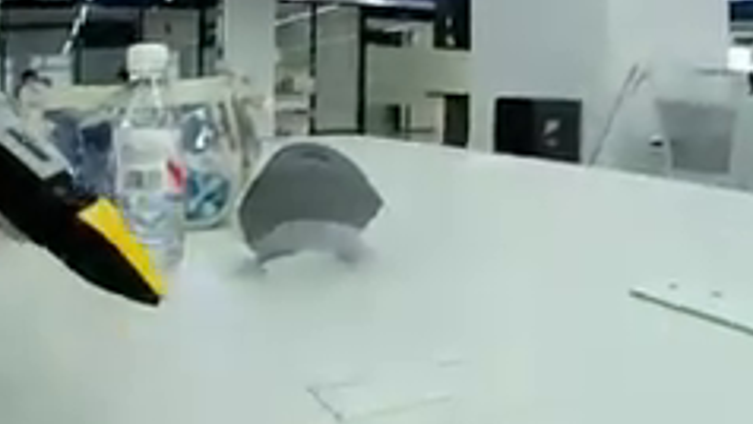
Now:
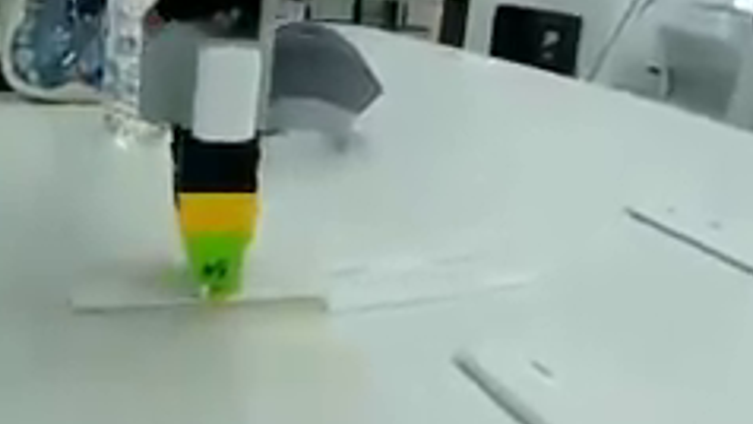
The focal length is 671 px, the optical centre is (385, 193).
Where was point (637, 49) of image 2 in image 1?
[637, 125]
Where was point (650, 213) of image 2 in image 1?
[651, 289]
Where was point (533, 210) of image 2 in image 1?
[535, 301]
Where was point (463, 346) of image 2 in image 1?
out of view
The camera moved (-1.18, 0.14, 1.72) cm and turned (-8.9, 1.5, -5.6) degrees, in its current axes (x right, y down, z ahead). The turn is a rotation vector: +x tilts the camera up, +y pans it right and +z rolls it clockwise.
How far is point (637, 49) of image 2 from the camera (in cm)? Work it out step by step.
In image 1: (637, 125)
Lens distortion: too large to triangulate
Estimated depth: about 260.5 cm
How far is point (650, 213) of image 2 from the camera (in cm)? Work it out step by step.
In image 1: (651, 289)
Lens distortion: too large to triangulate
Estimated depth: about 46.8 cm
